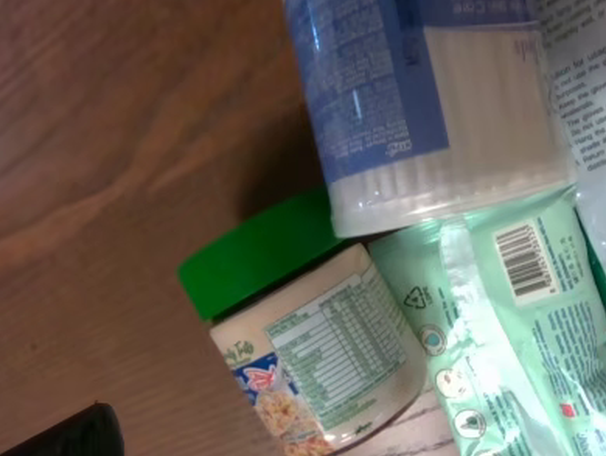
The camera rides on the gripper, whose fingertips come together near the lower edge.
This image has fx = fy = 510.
Figure out the distance from the fingertips to the green-lidded jar at (299, 310). Answer in mm. Just the number.

75

